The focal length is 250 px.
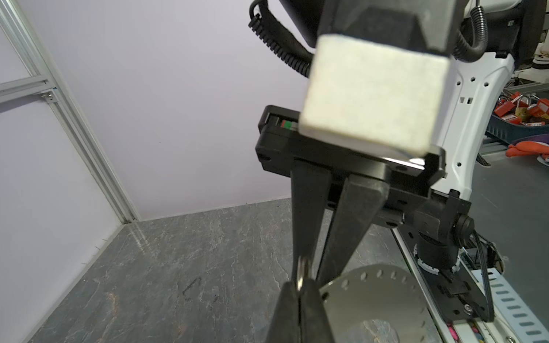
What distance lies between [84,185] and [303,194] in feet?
2.53

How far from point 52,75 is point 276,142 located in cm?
73.9

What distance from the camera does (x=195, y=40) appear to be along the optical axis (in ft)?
1.86

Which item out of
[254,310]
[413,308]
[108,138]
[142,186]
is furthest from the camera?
[142,186]

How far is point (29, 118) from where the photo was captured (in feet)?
1.92

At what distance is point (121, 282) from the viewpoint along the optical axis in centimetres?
57.0

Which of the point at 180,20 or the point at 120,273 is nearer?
the point at 180,20

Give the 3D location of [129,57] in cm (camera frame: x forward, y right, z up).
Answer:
(59.5, -34.0, 25.3)

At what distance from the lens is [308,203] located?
12.2 cm

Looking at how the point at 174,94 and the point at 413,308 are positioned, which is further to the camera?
the point at 174,94

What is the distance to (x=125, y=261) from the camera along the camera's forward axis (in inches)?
24.50

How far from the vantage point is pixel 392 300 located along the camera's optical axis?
11.2cm

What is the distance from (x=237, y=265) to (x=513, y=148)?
0.73 metres

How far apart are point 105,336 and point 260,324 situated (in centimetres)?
28.4

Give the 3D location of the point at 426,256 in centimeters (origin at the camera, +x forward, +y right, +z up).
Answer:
(39.5, 25.1, -13.0)

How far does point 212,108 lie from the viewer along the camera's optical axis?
63.8cm

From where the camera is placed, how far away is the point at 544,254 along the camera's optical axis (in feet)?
1.25
